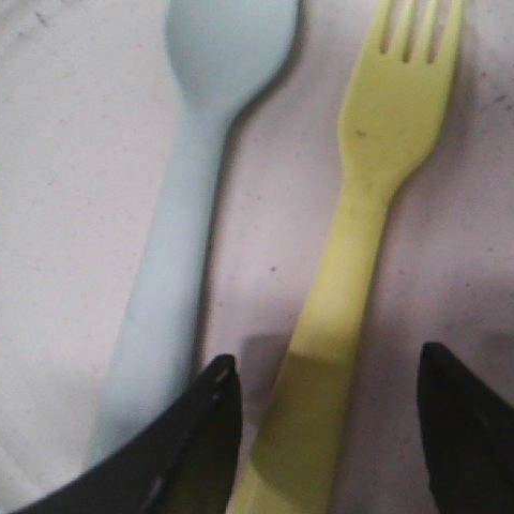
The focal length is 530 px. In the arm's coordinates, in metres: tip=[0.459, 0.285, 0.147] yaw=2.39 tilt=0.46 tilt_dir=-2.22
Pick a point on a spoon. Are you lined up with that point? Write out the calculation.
Spoon: pixel (183, 237)
Going straight down, the gripper lands at: (339, 384)
Error right in the image ≈ -0.036 m
Error up in the image ≈ 0.036 m
Image right, in the arm's axes = (cos(yaw), sin(yaw)) = (cos(2.39), sin(2.39)) = (-0.731, 0.683)
Image up, in the arm's axes = (-sin(yaw), cos(yaw)) = (-0.683, -0.731)
Move = error right × image right + error up × image up = -0.036 × (-0.731, 0.683) + 0.036 × (-0.683, -0.731) = (0.002, -0.051) m
New position = tip + move = (0.459, 0.285) + (0.002, -0.051) = (0.461, 0.234) m
Distance to move = √(0.002² + (-0.051)²) = 0.051 m
Lined up (within 0.02 m)? 0.051 ≥ 0.02, so no
